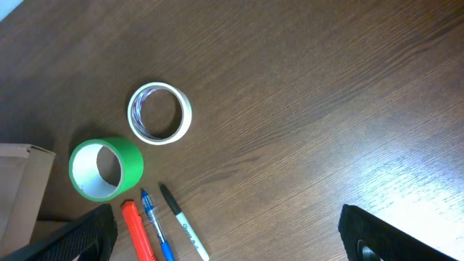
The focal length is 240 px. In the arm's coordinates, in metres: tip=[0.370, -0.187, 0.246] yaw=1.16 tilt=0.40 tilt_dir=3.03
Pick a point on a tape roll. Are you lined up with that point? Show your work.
Tape roll: at (97, 191)
Spot straight below the gripper: (252, 145)
Offset right in the picture ≈ -0.231 m
Offset up in the picture ≈ -0.070 m
Picture right, in the arm's axes = (cos(yaw), sin(yaw)) = (cos(1.16), sin(1.16)) = (0.399, 0.917)
Picture up, in the arm's axes = (-sin(yaw), cos(yaw)) = (-0.917, 0.399)
Move = offset right × picture right + offset up × picture up = -0.231 × (0.399, 0.917) + (-0.070) × (-0.917, 0.399) = (-0.028, -0.240) m
New position = tip + move = (0.370, -0.187) + (-0.028, -0.240) = (0.342, -0.427) m
Distance to move = √((-0.028)² + (-0.240)²) = 0.242 m
Lined up (within 0.02 m)? 0.242 ≥ 0.02, so no
